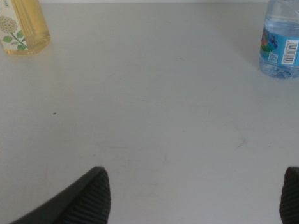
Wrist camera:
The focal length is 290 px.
Q1. Is the tea bottle at column 16, row 23 to the gripper's left or to its right?
A) right B) left
A1. B

Q2. wrist camera: gripper needs up or down to point at the tea bottle at column 16, row 23?
A) down B) up
A2. B

Q3. What is the remaining forward travel for the fingers to reach the tea bottle at column 16, row 23?
A) 7.9 centimeters B) 3.9 centimeters C) 32.1 centimeters D) 15.9 centimeters
A3. C

